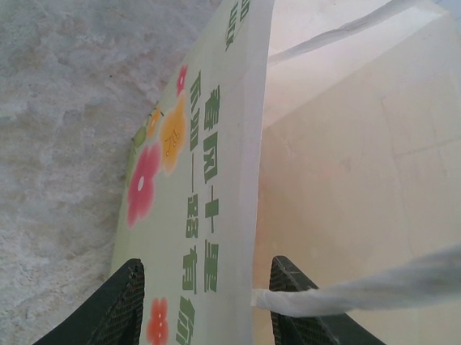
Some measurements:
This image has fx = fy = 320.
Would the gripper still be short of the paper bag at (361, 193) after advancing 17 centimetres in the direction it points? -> No.
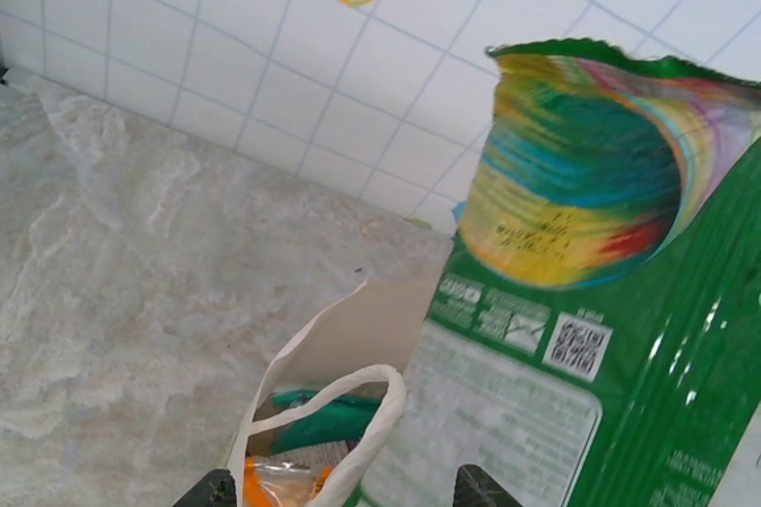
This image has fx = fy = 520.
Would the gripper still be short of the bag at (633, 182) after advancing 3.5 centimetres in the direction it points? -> Yes.
